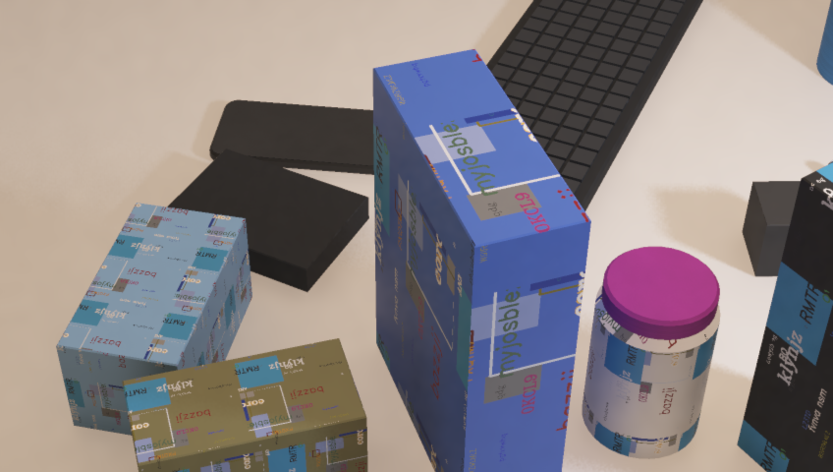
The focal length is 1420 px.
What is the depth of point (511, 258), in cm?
68.6
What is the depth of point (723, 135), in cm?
110.0
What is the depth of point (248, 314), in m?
0.95
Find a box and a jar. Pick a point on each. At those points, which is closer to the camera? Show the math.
Box: pixel (279, 215), depth: about 99.0 cm
Jar: pixel (650, 351), depth: about 79.0 cm
Depths: 79.0 < 99.0
Closer to the camera: jar
